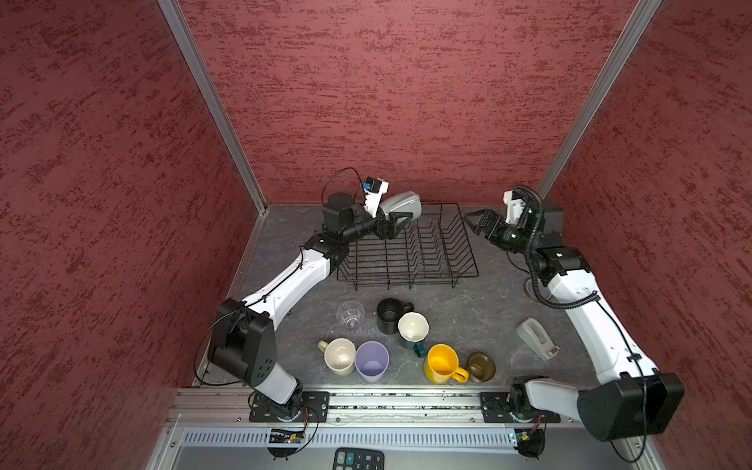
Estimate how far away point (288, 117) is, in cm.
95.6
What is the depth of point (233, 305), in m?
0.452
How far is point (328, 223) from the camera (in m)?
0.622
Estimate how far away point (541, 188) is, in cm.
117.4
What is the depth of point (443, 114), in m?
0.949
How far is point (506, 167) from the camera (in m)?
1.126
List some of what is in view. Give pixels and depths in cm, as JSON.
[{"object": "clear glass cup", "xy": [350, 315], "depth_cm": 91.5}]
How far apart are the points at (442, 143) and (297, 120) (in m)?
0.514
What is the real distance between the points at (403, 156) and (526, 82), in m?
0.451
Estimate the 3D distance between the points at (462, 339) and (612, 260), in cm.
50.5
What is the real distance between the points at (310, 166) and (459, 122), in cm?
57.9
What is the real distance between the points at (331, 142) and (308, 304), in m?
0.578
